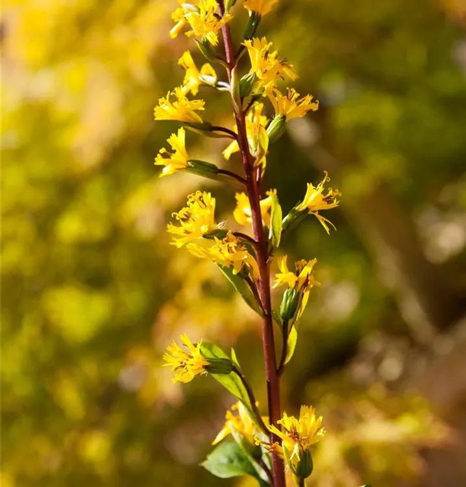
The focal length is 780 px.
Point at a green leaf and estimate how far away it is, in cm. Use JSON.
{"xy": [230, 462], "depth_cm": 26.9}
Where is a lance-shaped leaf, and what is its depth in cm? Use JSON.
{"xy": [275, 221], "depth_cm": 24.5}
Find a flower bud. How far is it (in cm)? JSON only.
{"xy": [202, 169], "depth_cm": 25.3}
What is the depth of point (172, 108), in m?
0.246
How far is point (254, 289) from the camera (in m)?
0.242
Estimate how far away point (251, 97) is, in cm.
24.6
